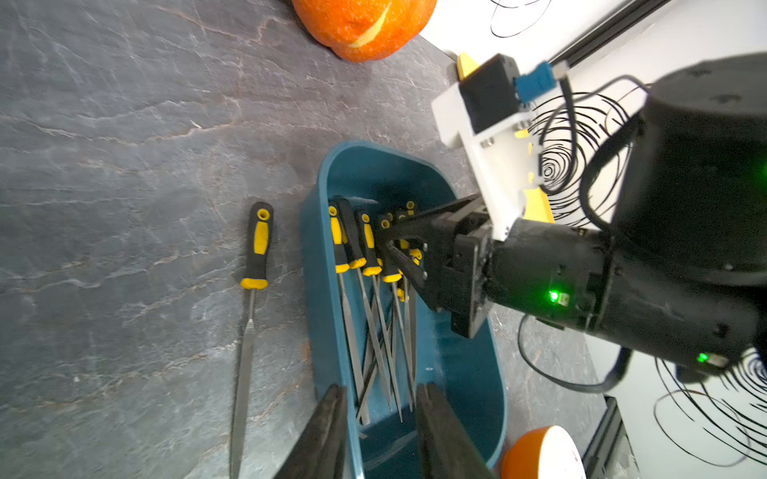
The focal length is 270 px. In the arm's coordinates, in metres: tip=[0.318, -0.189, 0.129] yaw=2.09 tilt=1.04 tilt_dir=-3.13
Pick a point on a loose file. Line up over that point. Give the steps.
Loose file: pixel (257, 248)
Where the gripper would land: (266, 377)
Offset right in the image ≈ -0.024 m
Offset up in the image ≈ 0.078 m
Image right, in the arm's axes = (cos(yaw), sin(yaw)) = (cos(2.09), sin(2.09)) = (-0.496, 0.868)
Image up, in the arm's axes = (-sin(yaw), cos(yaw)) = (-0.868, -0.496)
Move = offset right · image right + offset up · image up = -0.024 · (-0.496, 0.868) + 0.078 · (-0.868, -0.496) = (-0.056, -0.060) m
Target = tip + move = (0.318, -0.189) + (-0.056, -0.060) = (0.262, -0.249) m
Distance to move = √((-0.056)² + (-0.060)²) = 0.082 m
Lined up already (within 0.02 m)? 0.082 ≥ 0.02, so no
